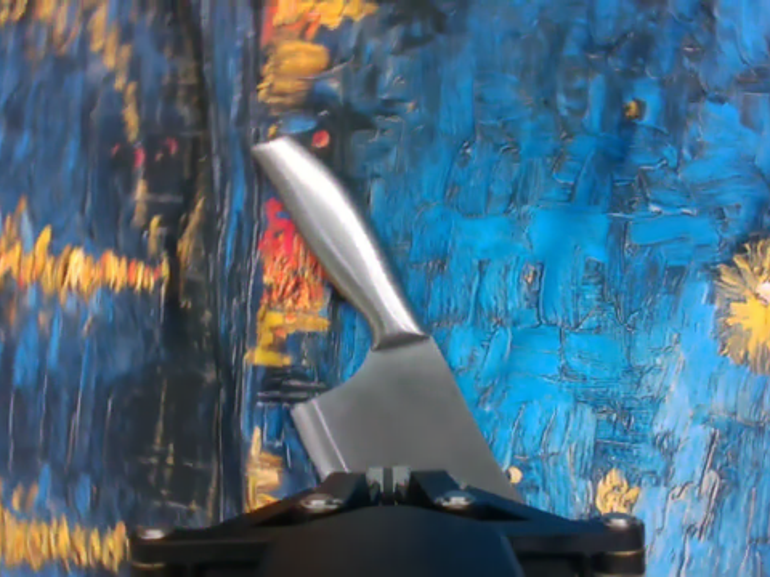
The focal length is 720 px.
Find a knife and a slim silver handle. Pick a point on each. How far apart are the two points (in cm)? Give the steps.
Knife: at (392, 419), depth ≈ 35.4 cm
Slim silver handle: at (331, 225), depth ≈ 33.9 cm
Difference in the image plane ≈ 9.8 cm
Depth difference = 35.4 − 33.9 = 1.5 cm
Total distance = √(difference in the image plane² + depth difference²) = √(9.8² + 1.5²) = 9.9 cm
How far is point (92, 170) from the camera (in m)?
0.366
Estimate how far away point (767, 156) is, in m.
0.338
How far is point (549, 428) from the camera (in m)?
0.351
